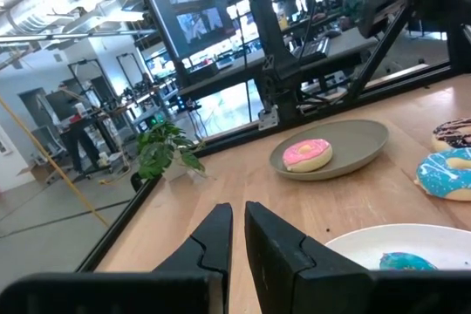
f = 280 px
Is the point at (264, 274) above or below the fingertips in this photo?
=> In the photo, the point at (264, 274) is below the fingertips.
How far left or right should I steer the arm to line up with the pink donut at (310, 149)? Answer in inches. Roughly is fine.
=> About 6in right, I think.
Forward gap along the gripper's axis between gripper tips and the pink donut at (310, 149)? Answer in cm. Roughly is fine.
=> About 35cm along the axis.
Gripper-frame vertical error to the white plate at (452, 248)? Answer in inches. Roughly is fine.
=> You'd move 4in down.
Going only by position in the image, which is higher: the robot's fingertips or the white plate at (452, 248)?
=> In the image, the robot's fingertips appear higher than the white plate at (452, 248).
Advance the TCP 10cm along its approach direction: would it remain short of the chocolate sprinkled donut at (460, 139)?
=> Yes
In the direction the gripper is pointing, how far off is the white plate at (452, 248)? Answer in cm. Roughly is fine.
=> The white plate at (452, 248) is 11cm ahead.
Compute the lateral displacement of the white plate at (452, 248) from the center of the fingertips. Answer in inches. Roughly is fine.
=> Should be 8in right.
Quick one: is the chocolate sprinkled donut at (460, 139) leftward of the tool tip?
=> No
